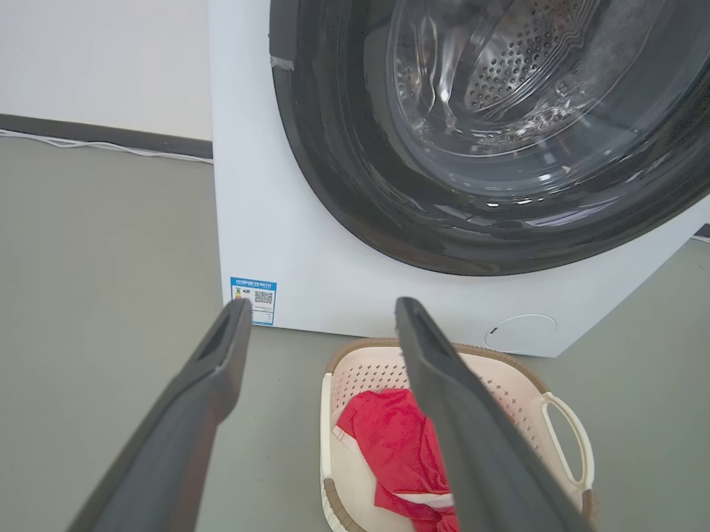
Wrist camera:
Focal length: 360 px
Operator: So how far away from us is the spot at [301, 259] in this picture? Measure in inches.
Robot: Around 19.4 in.
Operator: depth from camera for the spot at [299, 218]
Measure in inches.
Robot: 17.3 in.
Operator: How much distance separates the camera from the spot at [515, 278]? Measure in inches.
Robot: I'd say 20.8 in.
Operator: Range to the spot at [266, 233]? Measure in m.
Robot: It's about 0.457 m away.
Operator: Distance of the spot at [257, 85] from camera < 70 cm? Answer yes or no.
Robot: yes
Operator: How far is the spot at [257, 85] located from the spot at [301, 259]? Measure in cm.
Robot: That's roughly 23.3 cm.
